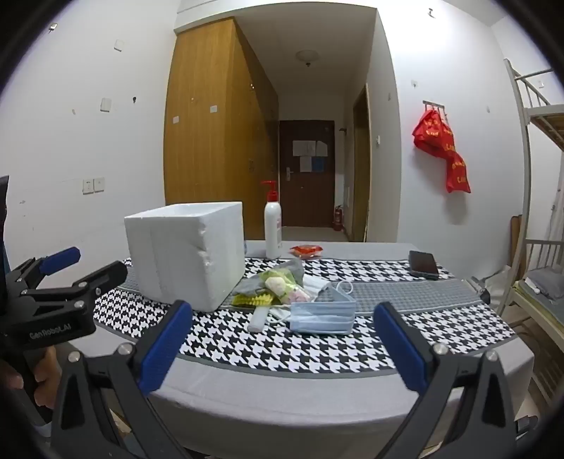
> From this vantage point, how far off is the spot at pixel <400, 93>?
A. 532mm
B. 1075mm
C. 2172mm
B.
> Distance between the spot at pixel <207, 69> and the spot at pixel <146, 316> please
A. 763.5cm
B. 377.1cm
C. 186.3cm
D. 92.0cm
C.
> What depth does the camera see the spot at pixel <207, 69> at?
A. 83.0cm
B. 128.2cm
B.
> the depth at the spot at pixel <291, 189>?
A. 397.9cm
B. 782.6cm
A.
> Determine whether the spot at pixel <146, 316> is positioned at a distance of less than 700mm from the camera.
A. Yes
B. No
A.
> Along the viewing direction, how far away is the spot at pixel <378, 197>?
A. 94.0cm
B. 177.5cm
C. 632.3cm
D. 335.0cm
B.
